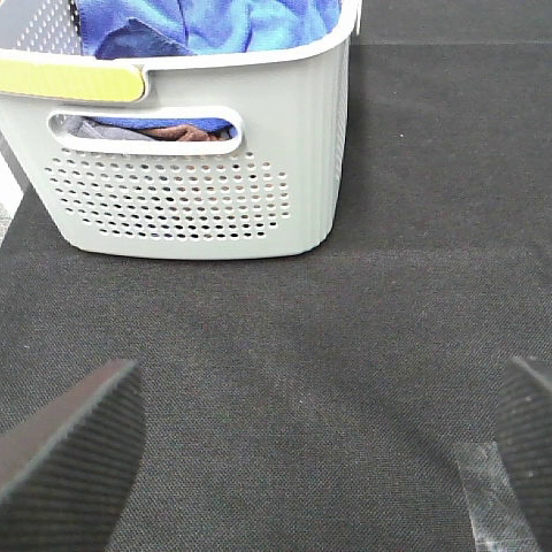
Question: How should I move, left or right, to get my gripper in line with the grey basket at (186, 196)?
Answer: Left, no doubt.

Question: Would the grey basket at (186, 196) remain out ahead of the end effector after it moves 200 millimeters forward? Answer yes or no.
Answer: Yes

